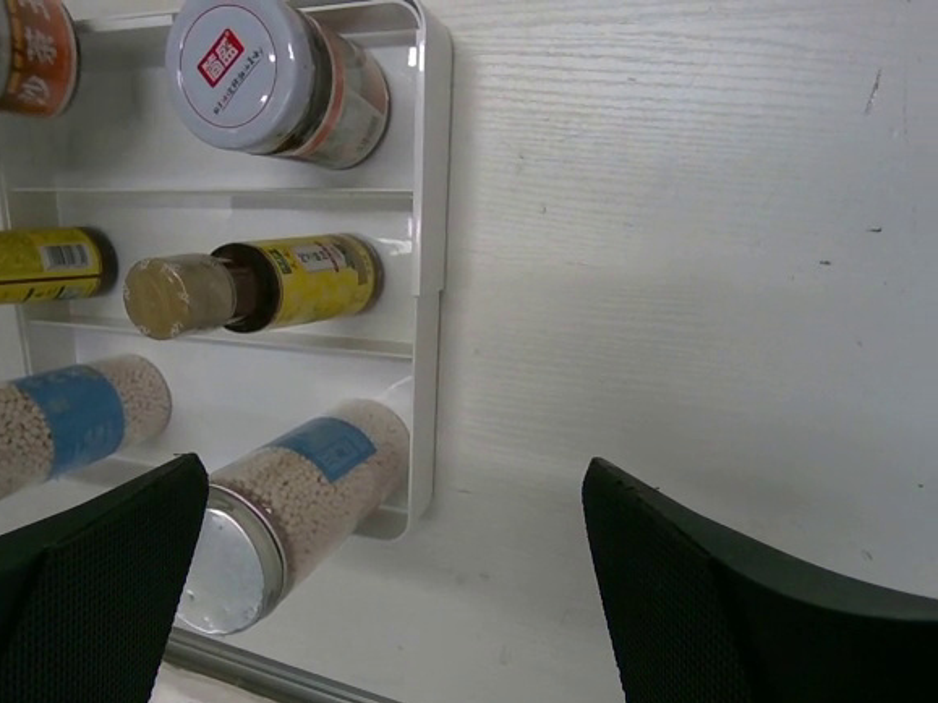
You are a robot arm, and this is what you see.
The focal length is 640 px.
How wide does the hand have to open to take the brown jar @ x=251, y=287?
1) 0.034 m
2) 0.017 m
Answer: 1
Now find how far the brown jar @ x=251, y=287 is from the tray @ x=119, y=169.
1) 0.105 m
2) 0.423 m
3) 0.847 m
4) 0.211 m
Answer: 4
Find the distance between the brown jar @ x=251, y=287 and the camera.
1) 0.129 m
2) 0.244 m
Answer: 2
